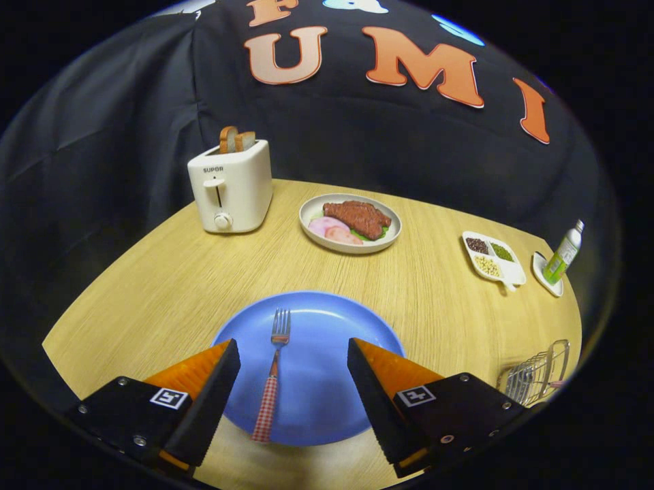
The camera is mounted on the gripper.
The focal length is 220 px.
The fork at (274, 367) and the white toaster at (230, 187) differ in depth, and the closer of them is the fork.
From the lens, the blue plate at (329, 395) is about 17.7 centimetres away.
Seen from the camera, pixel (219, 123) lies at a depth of 68.4 centimetres.
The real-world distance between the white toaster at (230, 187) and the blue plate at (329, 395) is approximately 36.0 centimetres.
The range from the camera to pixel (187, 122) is 60.5 centimetres.
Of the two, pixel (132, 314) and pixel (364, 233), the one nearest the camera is pixel (132, 314).
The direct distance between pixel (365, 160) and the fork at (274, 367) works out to 67.6 centimetres.
